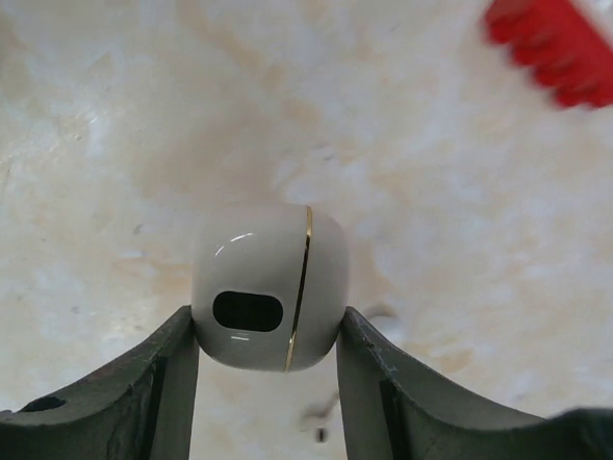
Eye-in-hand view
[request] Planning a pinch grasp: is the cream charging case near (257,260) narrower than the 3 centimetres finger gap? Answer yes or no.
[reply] no
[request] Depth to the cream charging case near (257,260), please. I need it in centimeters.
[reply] 11.4 centimetres
